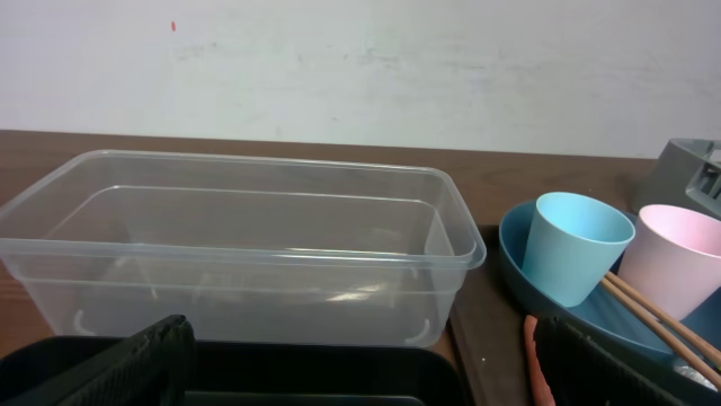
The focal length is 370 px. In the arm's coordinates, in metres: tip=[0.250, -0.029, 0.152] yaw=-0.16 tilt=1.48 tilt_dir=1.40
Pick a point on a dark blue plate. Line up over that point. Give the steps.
Dark blue plate: pixel (599, 314)
Going straight down, the gripper lands: below the picture
Error right in the picture ≈ 0.229 m
Error up in the picture ≈ 0.163 m
Picture right, in the arm's axes = (cos(yaw), sin(yaw)) = (cos(-0.16), sin(-0.16)) = (0.987, -0.159)
Picture up, in the arm's axes = (-sin(yaw), cos(yaw)) = (0.159, 0.987)
Move = error right * picture right + error up * picture up = 0.229 * (0.987, -0.159) + 0.163 * (0.159, 0.987) = (0.252, 0.124) m
New position = tip + move = (0.250, -0.029) + (0.252, 0.124) = (0.502, 0.095) m
Distance to move = sqrt(0.252^2 + 0.124^2) = 0.281 m
Lined up before moving (within 0.02 m)? 0.281 >= 0.02, so no
